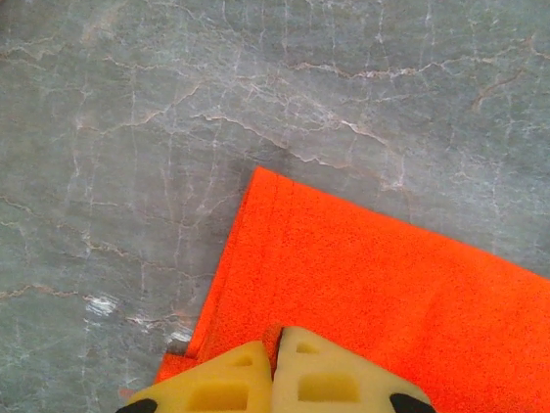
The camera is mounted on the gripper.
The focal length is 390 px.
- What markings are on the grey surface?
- Pale, crack-like veins
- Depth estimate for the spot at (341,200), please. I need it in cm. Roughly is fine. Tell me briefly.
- Close to 18 cm.
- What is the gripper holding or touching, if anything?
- It appears to be pinching a bit of the orange cloth between its fingertips.
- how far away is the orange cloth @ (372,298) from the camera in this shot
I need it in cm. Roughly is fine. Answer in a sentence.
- I'd say 18 cm.
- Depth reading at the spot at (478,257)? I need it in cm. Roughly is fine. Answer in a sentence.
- The spot at (478,257) sits about 19 cm away.
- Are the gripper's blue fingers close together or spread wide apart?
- The fingers are close together, but they are yellow, not blue.
